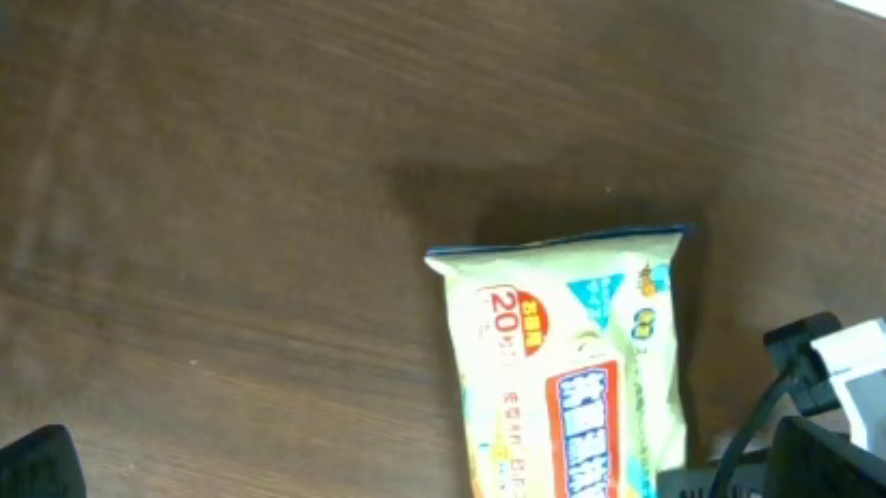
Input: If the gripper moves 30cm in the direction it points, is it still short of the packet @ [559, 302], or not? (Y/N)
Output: N
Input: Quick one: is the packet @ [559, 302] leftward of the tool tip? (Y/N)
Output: N
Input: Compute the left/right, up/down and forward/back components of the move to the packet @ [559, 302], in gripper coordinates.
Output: right: 6.5cm, down: 12.0cm, forward: 22.3cm
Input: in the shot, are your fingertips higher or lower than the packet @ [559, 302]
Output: lower
